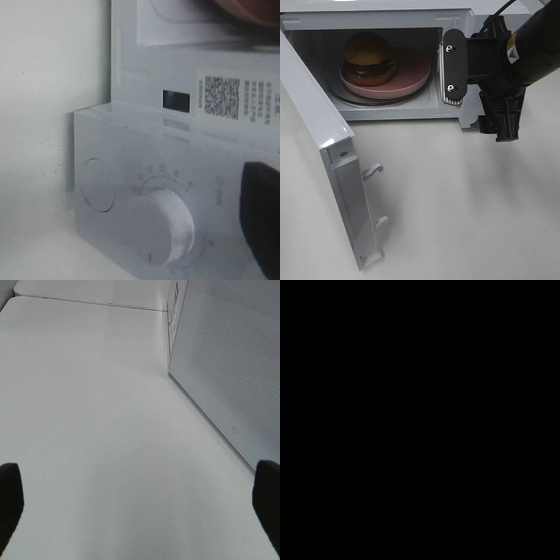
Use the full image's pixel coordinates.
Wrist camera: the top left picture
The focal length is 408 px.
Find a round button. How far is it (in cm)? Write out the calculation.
Pixel: (96, 182)
Edges: (89, 160), (105, 211)
Apparent size = sqrt((105 - 89)**2 + (211 - 160)**2) = 53 px
Physical size ~ 3.2 cm
Distance = focal length * physical size / apparent size = 408 * 3.2 / 53 = 24.6 cm
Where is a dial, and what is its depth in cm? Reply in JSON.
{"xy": [160, 222], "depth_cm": 20.7}
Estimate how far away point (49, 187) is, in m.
0.300
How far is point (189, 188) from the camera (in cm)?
19.8
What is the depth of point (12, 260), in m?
0.291
